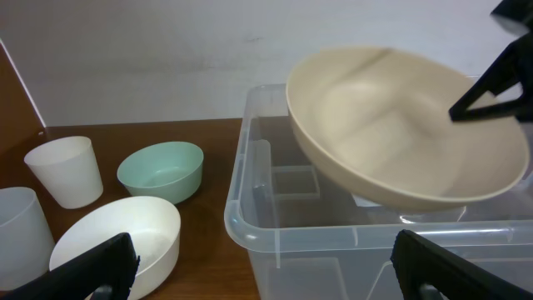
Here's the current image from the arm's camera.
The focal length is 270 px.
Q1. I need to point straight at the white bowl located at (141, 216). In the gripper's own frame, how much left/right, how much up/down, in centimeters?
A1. 14.7 centimeters left / 13.5 centimeters down

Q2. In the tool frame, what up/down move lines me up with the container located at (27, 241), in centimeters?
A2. 12.0 centimeters down

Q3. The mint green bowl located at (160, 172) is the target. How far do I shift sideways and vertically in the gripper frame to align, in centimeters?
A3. 17.2 centimeters left / 14.8 centimeters down

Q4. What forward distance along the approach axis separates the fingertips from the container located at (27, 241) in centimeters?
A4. about 12.2 centimeters

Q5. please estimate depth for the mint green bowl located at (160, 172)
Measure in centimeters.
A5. about 43.1 centimeters

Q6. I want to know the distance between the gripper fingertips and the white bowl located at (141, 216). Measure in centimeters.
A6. about 26.8 centimeters

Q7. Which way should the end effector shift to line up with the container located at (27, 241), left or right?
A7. left

